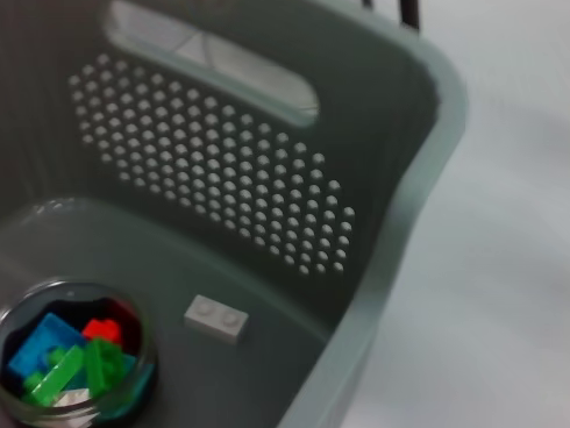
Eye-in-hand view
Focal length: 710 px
Work out which of the point at [100, 292] and the point at [199, 0] is closer to the camera. Use a full sentence.
Of the point at [100, 292] and the point at [199, 0], the camera is closer to the point at [199, 0].

how about the point at [119, 277], is it farther than 29 cm from the camera
yes

how far is the point at [199, 0] from the point at [100, 292] in real life
A rough figure will do. Use a full sentence.
The actual distance between the point at [100, 292] and the point at [199, 0] is close to 15 cm.

Determine whether the point at [412, 402] or the point at [90, 190] is closer to the camera. Use a full sentence.
Checking the point at [412, 402] against the point at [90, 190], the one with less depth is the point at [412, 402].

For this image, is the camera closer to the point at [526, 15] or not, when compared with the point at [286, 187]?
no

